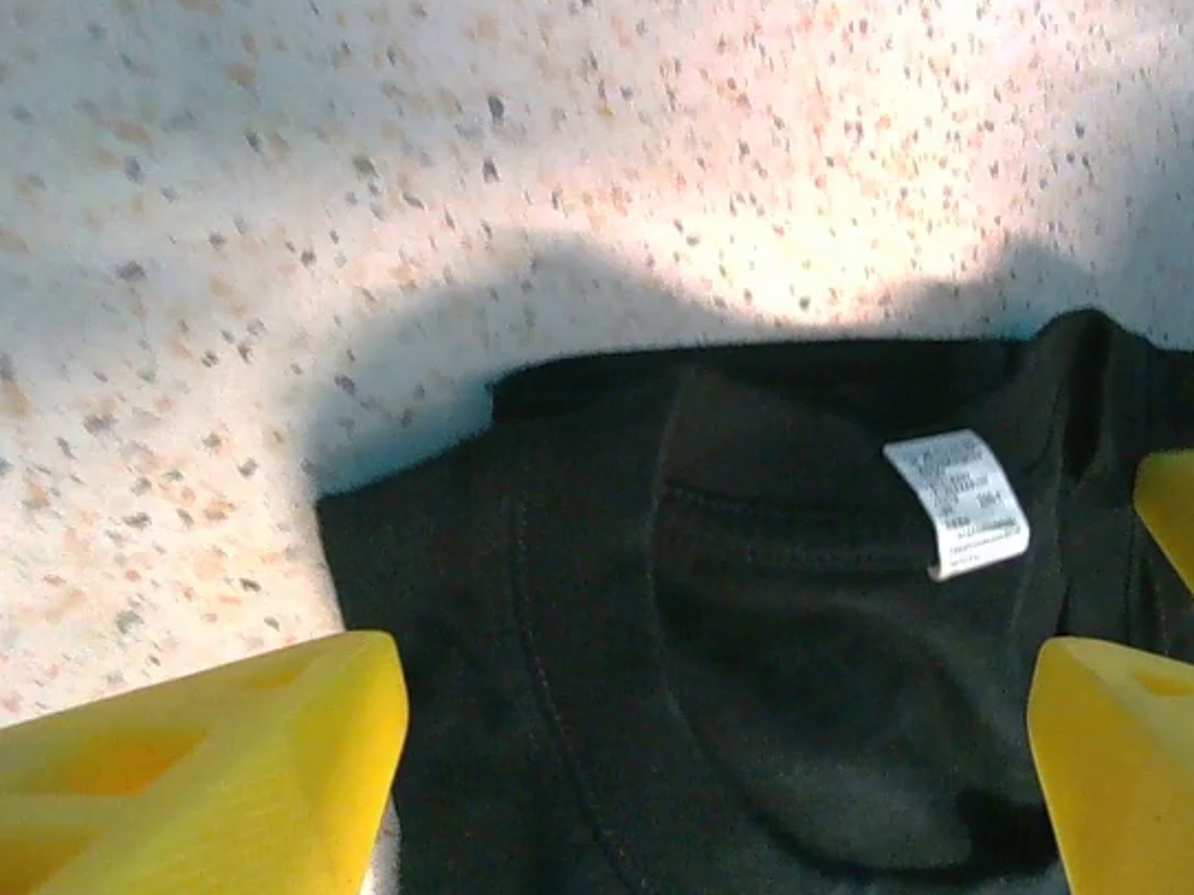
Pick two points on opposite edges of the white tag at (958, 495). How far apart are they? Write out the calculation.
Actual span ~ 2.7 cm
Edge pixels: (936, 436), (985, 566)
Span in the image = sqrt((985 - 936)**2 + (566 - 436)**2) = 139 px
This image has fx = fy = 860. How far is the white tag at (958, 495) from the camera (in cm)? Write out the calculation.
Depth = focal length * actual span / span in the image = 860 * 2.7 / 139 = 16.7 cm
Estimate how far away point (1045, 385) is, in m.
0.20
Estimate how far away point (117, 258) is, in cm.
13.0
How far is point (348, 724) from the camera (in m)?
0.08
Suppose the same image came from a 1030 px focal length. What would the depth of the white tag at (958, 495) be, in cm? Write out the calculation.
Depth = focal length * actual span / span in the image = 1030 * 2.7 / 139 = 20.0 cm
